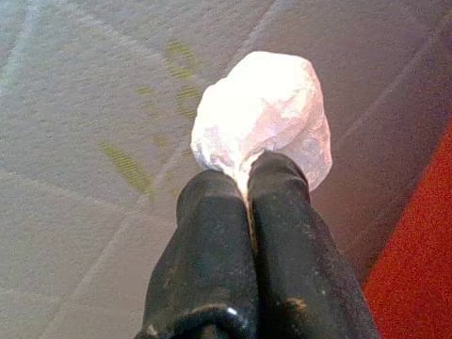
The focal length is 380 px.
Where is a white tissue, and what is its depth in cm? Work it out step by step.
Location: (264, 107)
Opposite edges: (193, 129), (325, 116)
Size in pixels = √((325 - 193)² + (129 - 116)²) = 133 px
Physical size ≈ 3.6 cm
Distance from the camera = focal length · physical size / size in pixels = 380 · 3.6 / 133 = 10.3 cm
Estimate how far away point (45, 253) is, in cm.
26.4
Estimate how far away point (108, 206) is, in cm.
25.3
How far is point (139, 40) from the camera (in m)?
0.203
